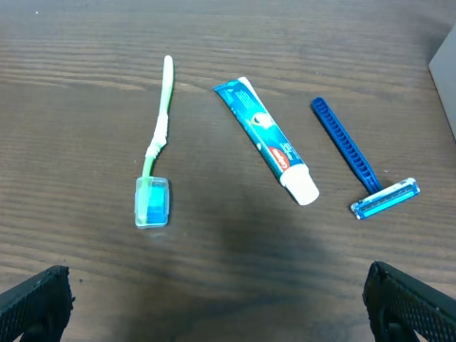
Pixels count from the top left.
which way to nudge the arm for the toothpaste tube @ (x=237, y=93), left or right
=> Right.
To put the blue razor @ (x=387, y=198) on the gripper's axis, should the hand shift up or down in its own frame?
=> Down.
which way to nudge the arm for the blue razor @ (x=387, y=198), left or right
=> Right.
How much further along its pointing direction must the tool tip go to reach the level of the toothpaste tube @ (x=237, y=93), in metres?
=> About 0.201 m.
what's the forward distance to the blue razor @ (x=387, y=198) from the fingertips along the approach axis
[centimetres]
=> 11.4 cm.
